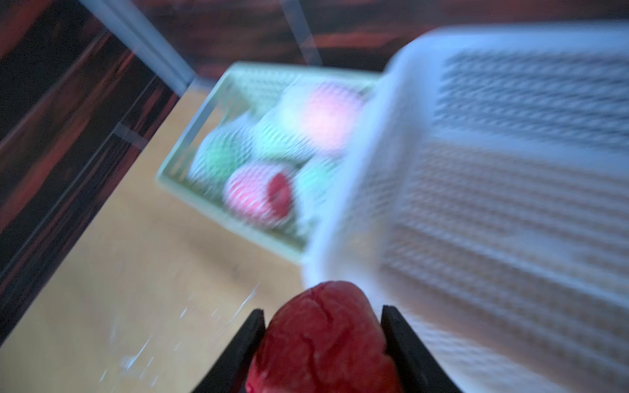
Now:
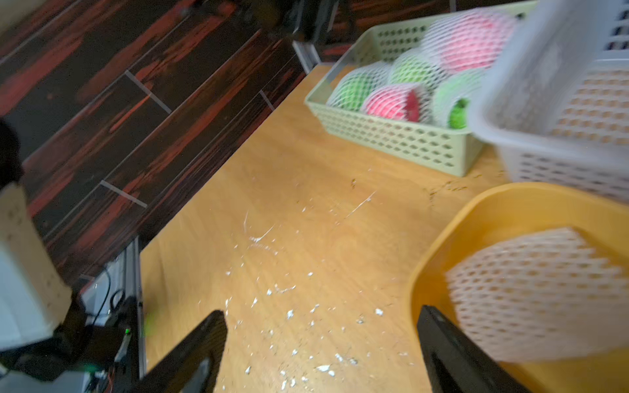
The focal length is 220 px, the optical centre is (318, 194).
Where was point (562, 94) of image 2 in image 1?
[410, 171]
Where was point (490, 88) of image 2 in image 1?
[328, 227]
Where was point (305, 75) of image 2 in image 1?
[177, 98]
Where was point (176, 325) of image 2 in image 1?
out of view
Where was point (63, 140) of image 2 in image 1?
out of view
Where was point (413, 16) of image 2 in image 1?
[277, 59]
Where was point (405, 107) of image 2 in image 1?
[267, 202]
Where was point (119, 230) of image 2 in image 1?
out of view
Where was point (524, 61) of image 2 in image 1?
[361, 179]
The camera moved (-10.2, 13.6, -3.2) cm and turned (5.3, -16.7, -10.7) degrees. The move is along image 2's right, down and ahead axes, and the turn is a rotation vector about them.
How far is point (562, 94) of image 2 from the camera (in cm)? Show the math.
In image 1: (410, 171)
Lens distortion: small, but non-square pixels can throw off triangulation
Estimated depth ~ 26.0 cm
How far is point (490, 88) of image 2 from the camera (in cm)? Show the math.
In image 1: (328, 227)
Lens distortion: small, but non-square pixels can throw off triangulation
Estimated depth ~ 19.8 cm
